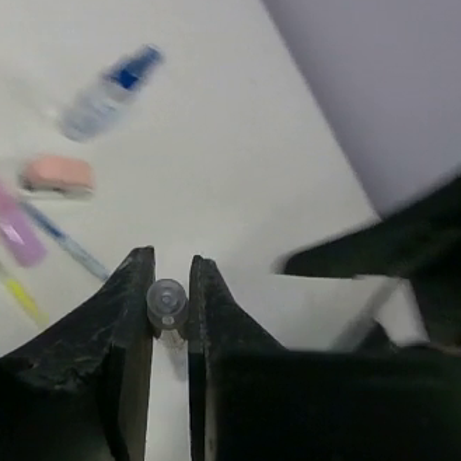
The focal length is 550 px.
Input: I'm curious how wide the blue-capped bottle seen at (102, 102) is. In millimetres, please.
Output: 32 mm
Input: Measure longest side of the pink eraser seen at (65, 175). In millimetres, please.
Output: 59 mm
Input: How far is it from the blue marker seen at (41, 220) over to the pink eraser seen at (65, 175), in millimetres?
Output: 44 mm
Input: Estimate the camera's range to the pink eraser seen at (65, 175). In millimetres, please.
Output: 444 mm
